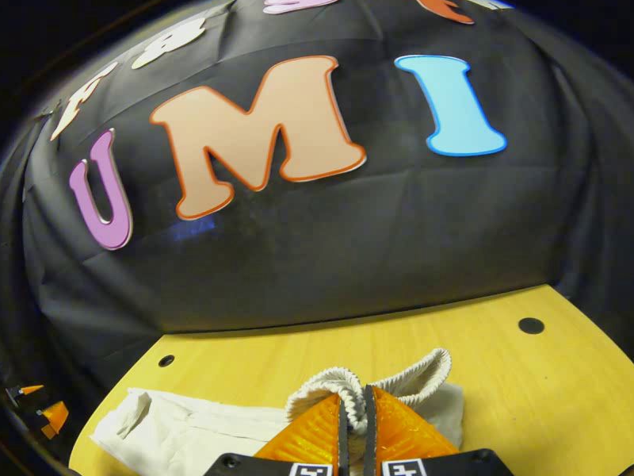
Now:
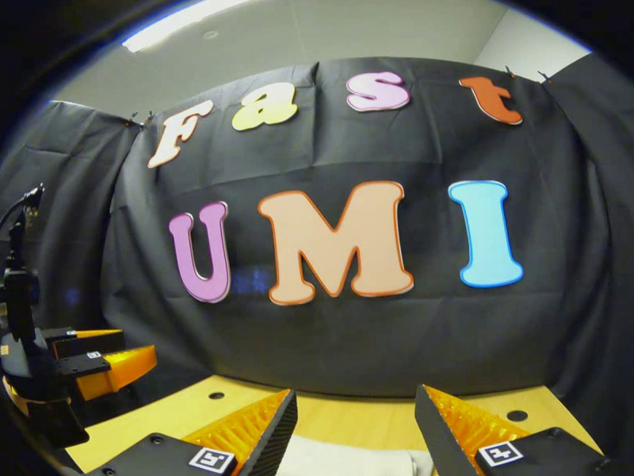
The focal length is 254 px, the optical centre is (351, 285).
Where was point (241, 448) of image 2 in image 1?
on the gripper
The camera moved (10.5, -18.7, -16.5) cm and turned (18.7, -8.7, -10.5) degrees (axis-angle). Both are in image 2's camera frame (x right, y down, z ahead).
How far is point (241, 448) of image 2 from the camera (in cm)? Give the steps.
In image 1: it moves with the camera, so can't triangulate
Depth ≈ 7.8 cm
